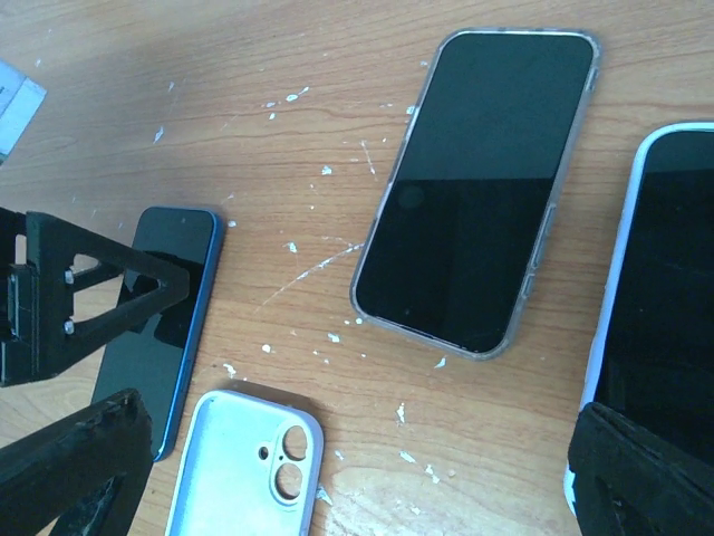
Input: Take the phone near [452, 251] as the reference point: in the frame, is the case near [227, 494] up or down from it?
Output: Down
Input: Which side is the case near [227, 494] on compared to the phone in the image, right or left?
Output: Left
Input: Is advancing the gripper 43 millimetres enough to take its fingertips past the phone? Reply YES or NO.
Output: NO
